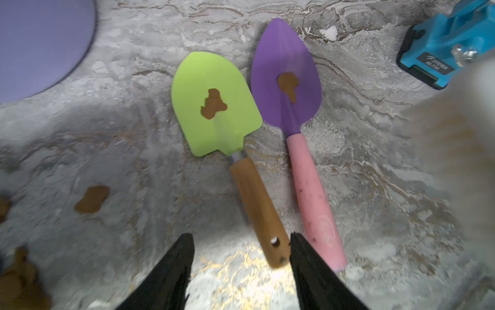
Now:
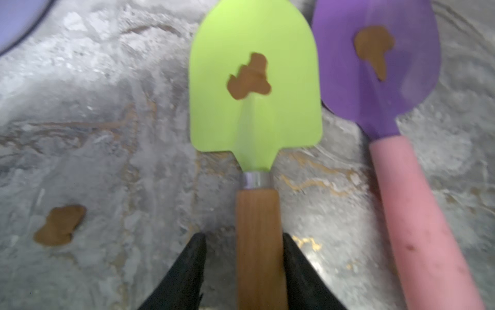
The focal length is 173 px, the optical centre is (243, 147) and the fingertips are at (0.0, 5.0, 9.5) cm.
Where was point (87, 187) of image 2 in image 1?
[110, 174]
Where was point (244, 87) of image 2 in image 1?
[211, 110]
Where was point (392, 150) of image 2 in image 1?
[294, 141]
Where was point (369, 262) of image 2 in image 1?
[289, 209]
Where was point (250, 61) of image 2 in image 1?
[210, 94]
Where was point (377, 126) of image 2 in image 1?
[290, 129]
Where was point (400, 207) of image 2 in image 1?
[297, 171]
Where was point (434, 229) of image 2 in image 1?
[310, 179]
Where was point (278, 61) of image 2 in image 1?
[227, 90]
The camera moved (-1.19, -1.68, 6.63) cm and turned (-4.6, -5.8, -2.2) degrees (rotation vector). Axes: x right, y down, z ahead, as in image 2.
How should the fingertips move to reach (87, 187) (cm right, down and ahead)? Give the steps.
Match in image 1: (110, 174)
Lens distortion: small
Corrected for the turn = (110, 174) rotated by (4.6, 5.8, 2.2) degrees = (136, 154)
Shift in x = 136 - 87 = 49 px
Pixels from centre = 136 - 243 = -107 px
Depth = (focal length × move right - pixels from centre × move ahead) / shift = (173 × (-1.19) - (-107) × 6.63) / 49 = (-205.87 - (-709.41)) / 49 = 503.54 / 49 = 10.3 cm
Right of the camera = (x - centre x) × depth / focal length = (87 - 243) × 10.3 / 173 = -9.3 cm
Down from the camera = (y - centre y) × depth / focal length = (187 - 147) × 10.3 / 173 = 2.4 cm
Offset = (right, down, depth) - fingertips = (-9.3, 2.4, 10.3) - (0.0, 5.0, 9.5) = (-9.3, -2.6, 0.8) cm
If I closed now, would that point be between the fingertips? no
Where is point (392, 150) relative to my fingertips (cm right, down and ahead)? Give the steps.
Match in image 1: (294, 141)
Lens distortion: small
Corrected for the turn = (294, 141) rotated by (4.6, 5.8, 2.2) degrees = (315, 129)
Shift in x = 315 - 392 = -77 px
Pixels from centre = 315 - 243 = 72 px
Depth = (focal length × move right - pixels from centre × move ahead) / shift = (173 × (-1.19) - 72 × 6.63) / (-77) = (-205.87 - 477.36) / (-77) = -683.23 / (-77) = 8.9 cm
Right of the camera = (x - centre x) × depth / focal length = (392 - 243) × 8.9 / 173 = 7.7 cm
Down from the camera = (y - centre y) × depth / focal length = (150 - 147) × 8.9 / 173 = 0.2 cm
Offset = (right, down, depth) - fingertips = (7.7, 0.2, 8.9) - (0.0, 5.0, 9.5) = (7.7, -4.8, -0.6) cm
If I closed now, would that point be between the fingertips? no
